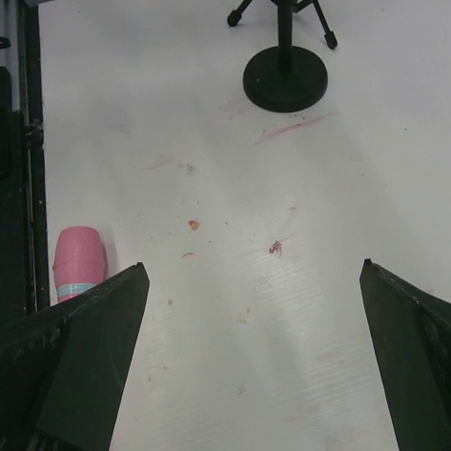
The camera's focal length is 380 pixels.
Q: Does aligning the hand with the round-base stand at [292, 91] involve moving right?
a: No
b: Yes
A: b
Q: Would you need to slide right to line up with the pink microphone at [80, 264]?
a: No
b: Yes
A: a
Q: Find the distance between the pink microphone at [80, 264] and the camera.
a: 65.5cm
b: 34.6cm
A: b
